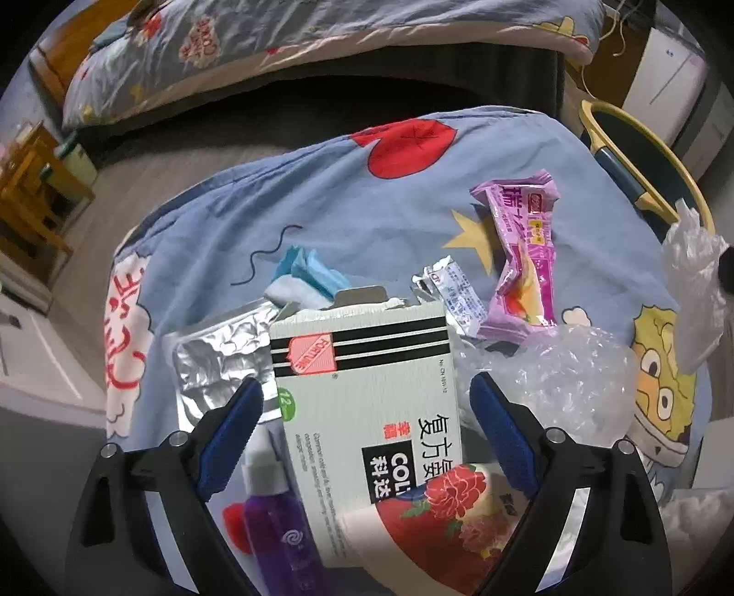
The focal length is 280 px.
the point at x=484, y=383 distance from viewpoint:
10 centimeters
front-most of the point at x=359, y=209, the point at x=251, y=74:
The point at x=359, y=209
Euclidean the point at x=484, y=383–the point at x=345, y=411:
5 centimeters
measured depth of the point at x=345, y=411:
10 centimeters
